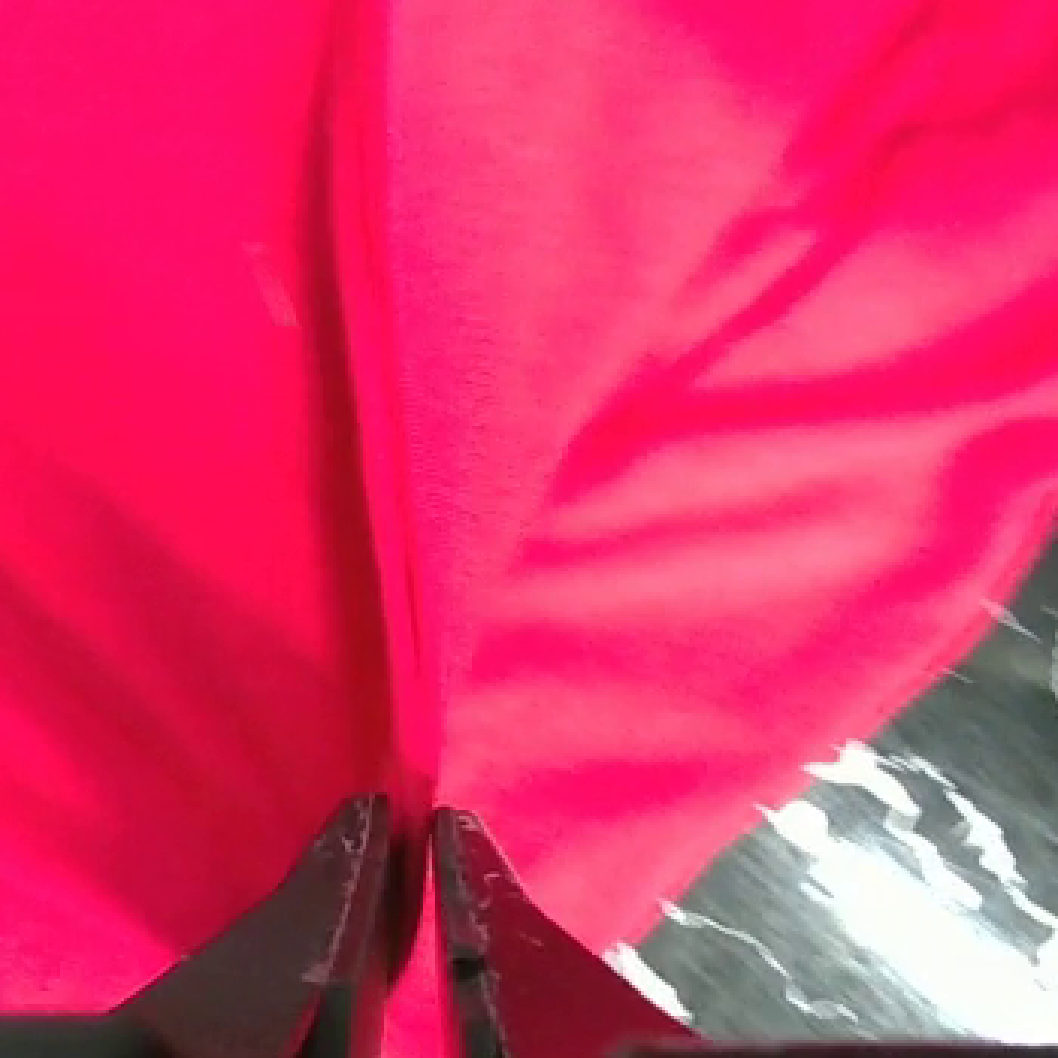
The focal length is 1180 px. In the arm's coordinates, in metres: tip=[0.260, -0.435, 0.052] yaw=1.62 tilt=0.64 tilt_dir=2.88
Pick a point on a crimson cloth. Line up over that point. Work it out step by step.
Crimson cloth: pixel (116, 400)
Where the gripper would land: (380, 773)
Offset right in the image ≈ -0.034 m
Offset up in the image ≈ 0.052 m
Image right, in the arm's axes = (cos(yaw), sin(yaw)) = (cos(1.62), sin(1.62)) = (-0.049, 0.999)
Image up, in the arm's axes = (-sin(yaw), cos(yaw)) = (-0.999, -0.049)
Move = offset right × image right + offset up × image up = -0.034 × (-0.049, 0.999) + 0.052 × (-0.999, -0.049) = (-0.050, -0.037) m
New position = tip + move = (0.260, -0.435) + (-0.050, -0.037) = (0.210, -0.472) m
Length of the move = √((-0.050)² + (-0.037)²) = 0.062 m
Lined up before the move (within 0.02 m)? 0.062 ≥ 0.02, so no
